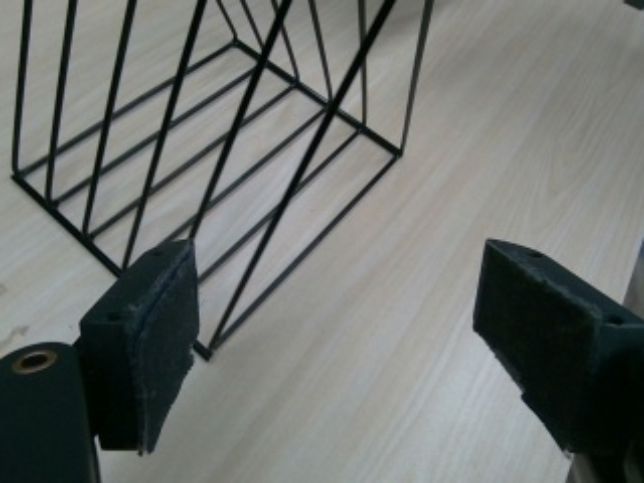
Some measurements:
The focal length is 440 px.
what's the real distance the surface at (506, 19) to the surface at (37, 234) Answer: 43.9 centimeters
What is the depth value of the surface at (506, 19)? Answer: 42.5 centimeters
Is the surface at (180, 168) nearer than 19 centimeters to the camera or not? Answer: No
